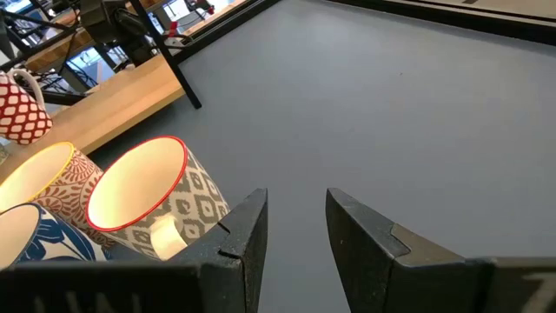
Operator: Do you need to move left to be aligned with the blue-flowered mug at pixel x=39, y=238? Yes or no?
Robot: yes
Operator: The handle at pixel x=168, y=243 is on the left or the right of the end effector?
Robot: left
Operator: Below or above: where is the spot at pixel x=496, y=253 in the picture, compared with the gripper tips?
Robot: below
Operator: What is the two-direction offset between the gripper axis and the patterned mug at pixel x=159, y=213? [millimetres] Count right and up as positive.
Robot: (-85, -39)
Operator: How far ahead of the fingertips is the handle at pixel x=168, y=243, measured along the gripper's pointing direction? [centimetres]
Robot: 5.1
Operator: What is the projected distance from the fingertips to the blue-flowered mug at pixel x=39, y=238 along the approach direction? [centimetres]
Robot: 8.5
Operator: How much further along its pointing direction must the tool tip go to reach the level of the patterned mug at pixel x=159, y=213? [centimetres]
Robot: 5.8
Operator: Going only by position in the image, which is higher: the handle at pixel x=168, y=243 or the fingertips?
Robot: the fingertips
